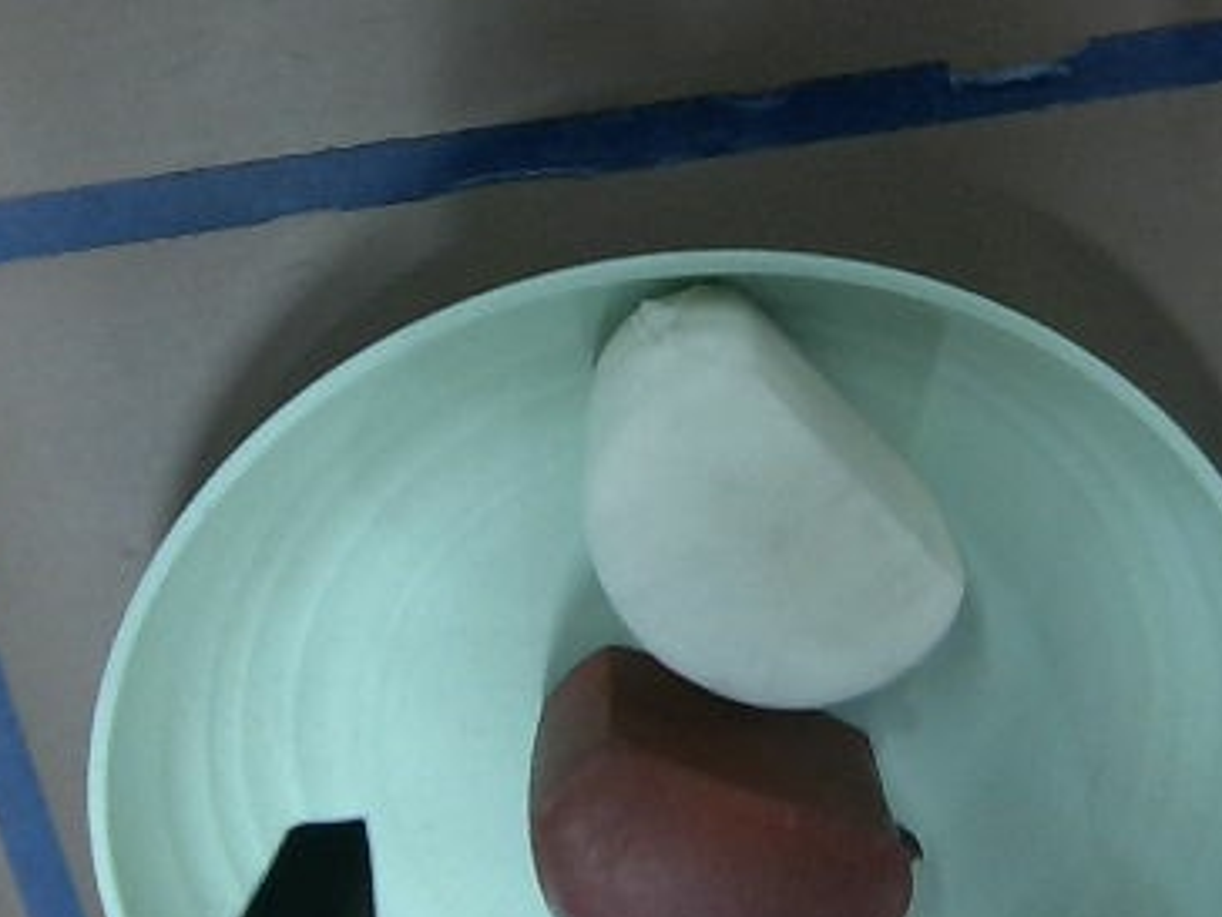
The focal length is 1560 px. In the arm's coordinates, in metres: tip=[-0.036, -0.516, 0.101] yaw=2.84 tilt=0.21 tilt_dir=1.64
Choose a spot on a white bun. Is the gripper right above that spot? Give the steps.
White bun: at (763, 549)
Where the gripper would land: (771, 565)
Error right in the image ≈ -0.001 m
Error up in the image ≈ 0.003 m
Image right, in the arm's axes = (cos(yaw), sin(yaw)) = (cos(2.84), sin(2.84)) = (-0.955, 0.297)
Image up, in the arm's axes = (-sin(yaw), cos(yaw)) = (-0.297, -0.955)
Move = error right · image right + error up · image up = -0.001 · (-0.955, 0.297) + 0.003 · (-0.297, -0.955) = (0.000, -0.003) m
Target = tip + move = (-0.036, -0.516) + (0.000, -0.003) = (-0.036, -0.519) m
Length of the move = √(0.000² + (-0.003)²) = 0.003 m
Lined up (within 0.02 m)? 0.003 < 0.02, so yes
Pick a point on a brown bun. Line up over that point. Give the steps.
Brown bun: at (716, 814)
Where the gripper would land: (771, 565)
Error right in the image ≈ -0.008 m
Error up in the image ≈ -0.043 m
Image right, in the arm's axes = (cos(yaw), sin(yaw)) = (cos(2.84), sin(2.84)) = (-0.955, 0.297)
Image up, in the arm's axes = (-sin(yaw), cos(yaw)) = (-0.297, -0.955)
Move = error right · image right + error up · image up = -0.008 · (-0.955, 0.297) + (-0.043) · (-0.297, -0.955) = (0.020, 0.039) m
Target = tip + move = (-0.036, -0.516) + (0.020, 0.039) = (-0.016, -0.477) m
Length of the move = √(0.020² + 0.039²) = 0.044 m
Lined up to begin with (within 0.02 m)? 0.044 ≥ 0.02, so no
